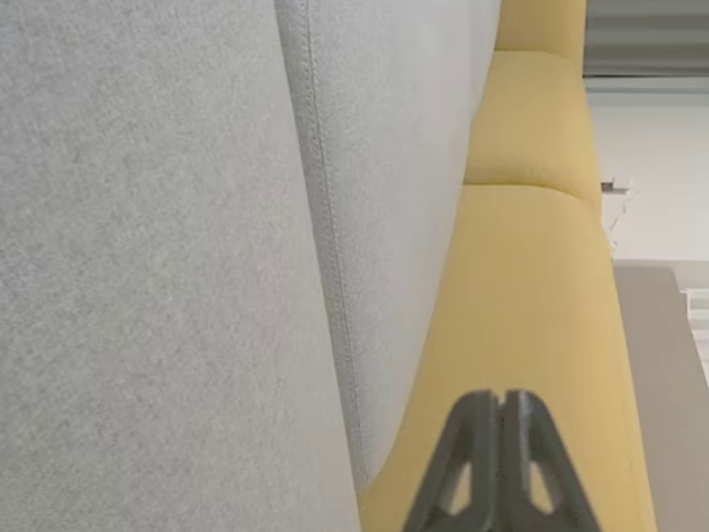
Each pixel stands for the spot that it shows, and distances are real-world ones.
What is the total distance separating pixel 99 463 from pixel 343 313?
1.575 ft

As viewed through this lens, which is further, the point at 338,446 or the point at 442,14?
the point at 442,14

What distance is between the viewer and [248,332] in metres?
0.335

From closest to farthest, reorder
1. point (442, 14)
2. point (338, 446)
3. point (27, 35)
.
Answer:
point (27, 35)
point (338, 446)
point (442, 14)

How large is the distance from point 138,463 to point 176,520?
0.034 m

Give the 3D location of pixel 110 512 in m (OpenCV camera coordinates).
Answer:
(-0.071, 0.073, 0.234)

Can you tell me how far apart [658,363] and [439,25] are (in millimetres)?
948

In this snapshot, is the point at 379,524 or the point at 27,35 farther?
the point at 379,524

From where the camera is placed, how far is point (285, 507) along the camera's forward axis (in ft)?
1.228

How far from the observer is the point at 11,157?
20.3 cm

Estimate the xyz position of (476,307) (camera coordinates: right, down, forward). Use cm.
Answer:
(20.2, 6.8, 126.0)

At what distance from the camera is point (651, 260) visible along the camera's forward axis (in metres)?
2.005

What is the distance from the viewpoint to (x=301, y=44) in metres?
0.610

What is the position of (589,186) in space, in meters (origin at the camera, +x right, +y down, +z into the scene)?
(0.563, -0.194, 1.814)

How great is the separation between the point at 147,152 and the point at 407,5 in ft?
2.128

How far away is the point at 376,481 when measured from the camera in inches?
35.37

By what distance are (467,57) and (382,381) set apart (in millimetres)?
821

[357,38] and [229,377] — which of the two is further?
[357,38]

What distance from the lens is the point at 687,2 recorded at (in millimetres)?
3436

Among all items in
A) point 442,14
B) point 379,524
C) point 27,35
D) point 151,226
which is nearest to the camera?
point 27,35

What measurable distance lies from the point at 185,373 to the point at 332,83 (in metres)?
0.403

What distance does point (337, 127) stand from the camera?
653mm

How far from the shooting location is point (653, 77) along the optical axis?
3.572m
